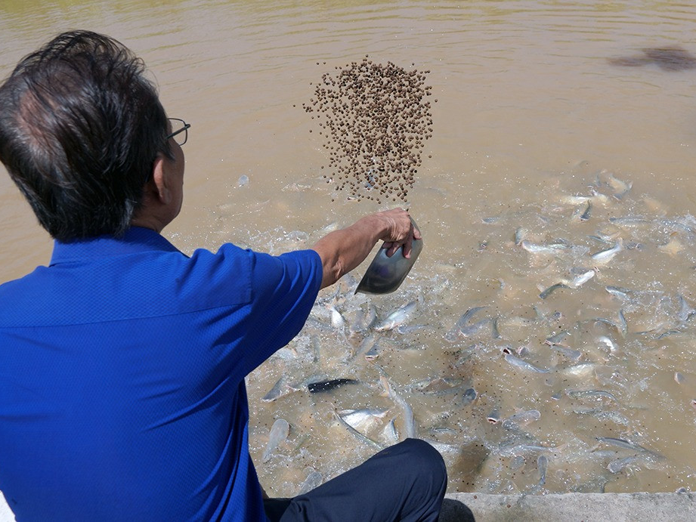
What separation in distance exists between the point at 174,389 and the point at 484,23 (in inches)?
344

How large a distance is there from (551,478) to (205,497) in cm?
222

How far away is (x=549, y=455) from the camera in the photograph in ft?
10.9

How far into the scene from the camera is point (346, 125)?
4.77 metres

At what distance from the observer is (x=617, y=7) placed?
925 centimetres

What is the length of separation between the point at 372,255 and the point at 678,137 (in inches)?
138

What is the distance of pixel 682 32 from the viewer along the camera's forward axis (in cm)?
839

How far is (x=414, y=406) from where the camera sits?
3724 mm

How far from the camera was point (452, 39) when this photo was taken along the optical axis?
336 inches

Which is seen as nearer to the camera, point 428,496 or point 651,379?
point 428,496

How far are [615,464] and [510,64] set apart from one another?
225 inches

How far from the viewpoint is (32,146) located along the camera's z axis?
1435mm

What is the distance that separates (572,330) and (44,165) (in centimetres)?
351

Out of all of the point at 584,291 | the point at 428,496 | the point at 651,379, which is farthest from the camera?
the point at 584,291

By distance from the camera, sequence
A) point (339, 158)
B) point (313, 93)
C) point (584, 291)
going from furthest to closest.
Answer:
point (313, 93)
point (339, 158)
point (584, 291)

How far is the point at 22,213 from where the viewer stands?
5.98 m

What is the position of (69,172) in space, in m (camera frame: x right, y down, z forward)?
(-0.64, -0.20, 1.46)

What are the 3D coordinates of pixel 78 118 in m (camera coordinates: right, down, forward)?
(-0.61, -0.32, 1.43)

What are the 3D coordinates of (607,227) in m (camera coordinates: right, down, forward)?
(2.07, -0.26, 5.05)

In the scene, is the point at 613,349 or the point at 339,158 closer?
the point at 613,349

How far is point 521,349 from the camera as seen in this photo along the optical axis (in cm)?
400

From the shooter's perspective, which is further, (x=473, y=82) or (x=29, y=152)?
(x=473, y=82)

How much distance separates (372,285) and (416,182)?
2.95m
